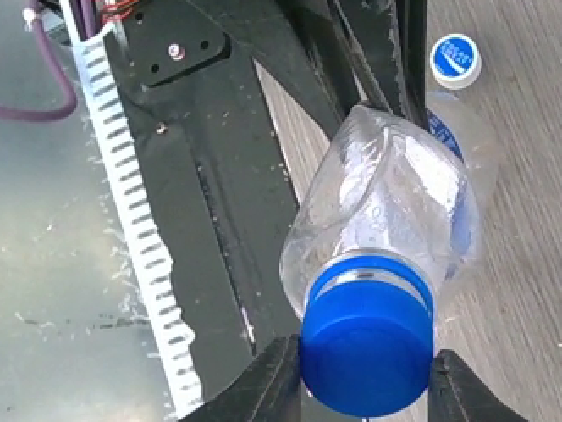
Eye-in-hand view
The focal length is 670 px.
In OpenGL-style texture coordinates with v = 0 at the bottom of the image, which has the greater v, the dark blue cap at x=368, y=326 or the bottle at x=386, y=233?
The bottle

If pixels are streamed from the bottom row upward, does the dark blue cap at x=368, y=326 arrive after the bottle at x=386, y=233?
No

